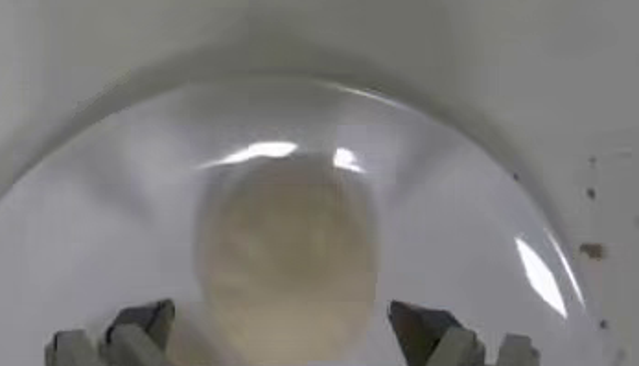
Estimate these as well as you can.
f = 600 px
Input: Work out how far the spot at <262, 238> is from the camera's viewpoint. Use a full sentence.
Output: In camera coordinates, the spot at <262, 238> has a depth of 278 mm.
Input: What is the depth value of the spot at <452, 149>? Use a full sentence.
Output: The spot at <452, 149> appears at a camera distance of 282 mm.
Input: Q: distance between the spot at <155, 271> and the spot at <382, 114>? Use a full sentence.
Output: The spot at <155, 271> and the spot at <382, 114> sit about 124 mm from each other.
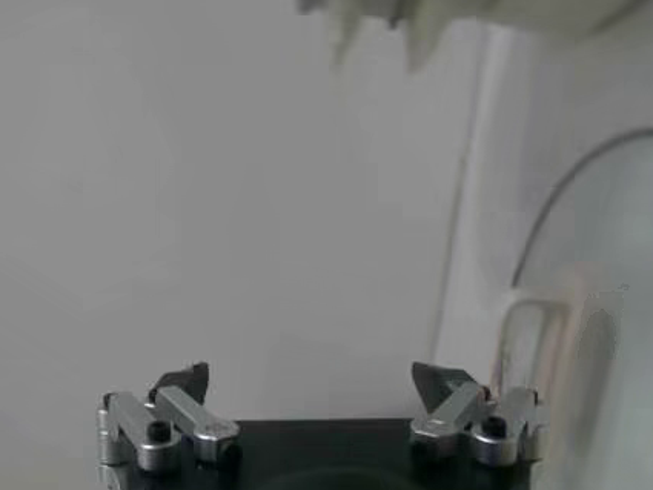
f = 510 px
Input: Work out how far the spot at <386, 91> is from the camera's viewpoint. Use a full sentence.
Output: In camera coordinates, the spot at <386, 91> has a depth of 671 mm.
Input: What is the depth value of the spot at <361, 197>? Use a full sentence.
Output: The spot at <361, 197> appears at a camera distance of 685 mm.
Input: Q: distance between the spot at <364, 80> and the spot at <332, 163>? Use a full sentence.
Output: The spot at <364, 80> and the spot at <332, 163> sit about 114 mm from each other.
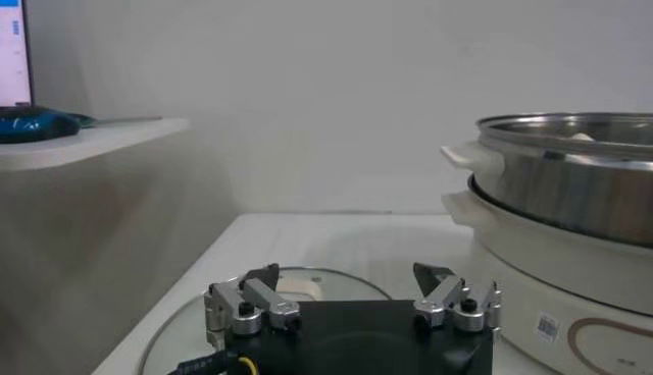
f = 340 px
Input: Work out how far the spot at <6, 217> is from the camera's viewpoint. Use a full sentence.
Output: In camera coordinates, the spot at <6, 217> has a depth of 801 mm.
Input: What is the depth value of the spot at <224, 81>? Use a full sentence.
Output: The spot at <224, 81> appears at a camera distance of 660 mm.
Input: Q: distance between the spot at <2, 182> and the spot at <395, 262>? Use a full sentence.
Output: The spot at <2, 182> and the spot at <395, 262> sit about 908 mm from each other.
